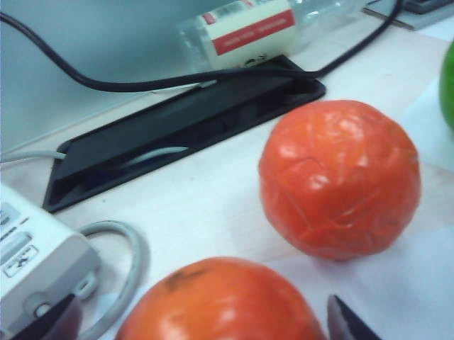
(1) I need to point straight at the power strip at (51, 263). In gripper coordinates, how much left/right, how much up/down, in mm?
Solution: The gripper should go 88 mm to the left and 48 mm down.
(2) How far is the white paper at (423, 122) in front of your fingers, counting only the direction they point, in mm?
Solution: Approximately 146 mm.
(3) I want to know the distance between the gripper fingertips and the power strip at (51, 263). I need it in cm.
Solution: About 12 cm straight-line.
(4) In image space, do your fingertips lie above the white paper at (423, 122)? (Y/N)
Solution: N.
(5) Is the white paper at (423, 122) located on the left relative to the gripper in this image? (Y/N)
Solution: N
